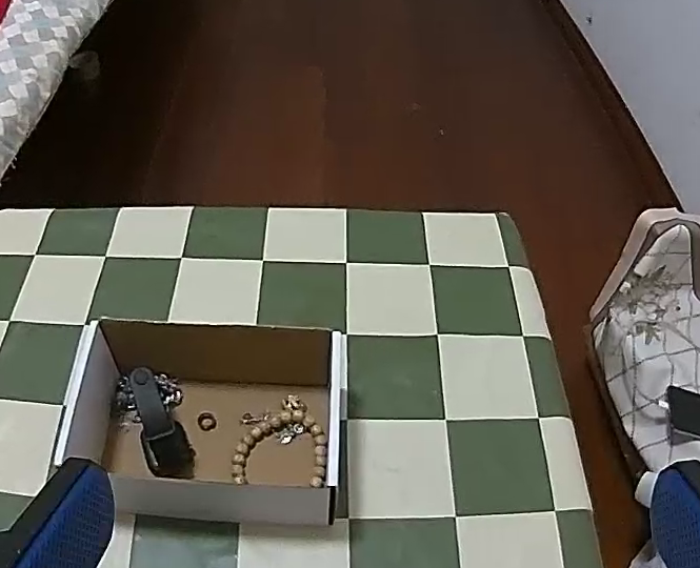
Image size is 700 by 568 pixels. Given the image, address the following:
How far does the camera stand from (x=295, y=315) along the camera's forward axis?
52.7cm

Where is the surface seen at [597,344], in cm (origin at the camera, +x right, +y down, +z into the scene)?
(35.1, 8.7, 87.5)

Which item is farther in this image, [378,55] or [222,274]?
[378,55]

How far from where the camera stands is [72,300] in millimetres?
522

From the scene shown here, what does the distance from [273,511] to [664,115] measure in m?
1.221

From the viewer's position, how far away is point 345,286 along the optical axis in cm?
54.9

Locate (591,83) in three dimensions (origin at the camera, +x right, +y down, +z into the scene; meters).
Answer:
(0.641, -0.538, 1.595)

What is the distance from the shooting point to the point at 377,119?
1436mm

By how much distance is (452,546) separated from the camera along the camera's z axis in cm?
40.5

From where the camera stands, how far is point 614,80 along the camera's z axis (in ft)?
4.843

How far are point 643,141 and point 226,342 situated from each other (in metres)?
1.214

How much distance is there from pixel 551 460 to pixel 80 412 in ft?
1.084

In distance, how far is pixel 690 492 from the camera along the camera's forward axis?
3.63 inches

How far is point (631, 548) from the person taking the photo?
32.07 inches

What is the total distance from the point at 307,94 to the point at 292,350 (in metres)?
1.153

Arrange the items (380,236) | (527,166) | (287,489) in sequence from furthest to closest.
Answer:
(527,166)
(380,236)
(287,489)

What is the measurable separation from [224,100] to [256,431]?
45.63 inches

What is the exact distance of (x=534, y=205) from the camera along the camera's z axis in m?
1.279

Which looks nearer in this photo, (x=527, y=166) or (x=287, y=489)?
(x=287, y=489)

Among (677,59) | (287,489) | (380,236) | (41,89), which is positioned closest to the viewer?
(287,489)

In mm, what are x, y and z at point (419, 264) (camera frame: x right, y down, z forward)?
(61, -17, 569)

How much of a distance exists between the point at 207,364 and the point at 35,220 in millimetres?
266
